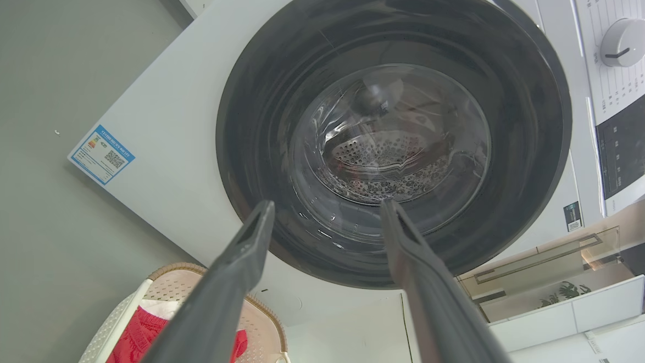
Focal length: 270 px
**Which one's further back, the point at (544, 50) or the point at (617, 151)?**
point at (617, 151)

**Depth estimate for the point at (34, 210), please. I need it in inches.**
15.1

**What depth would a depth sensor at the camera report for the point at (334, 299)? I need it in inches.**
22.7

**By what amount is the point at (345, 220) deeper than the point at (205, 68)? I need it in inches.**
4.7

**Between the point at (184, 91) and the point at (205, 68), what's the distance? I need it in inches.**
1.9

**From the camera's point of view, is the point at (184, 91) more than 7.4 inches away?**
yes

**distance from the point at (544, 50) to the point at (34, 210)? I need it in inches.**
27.7

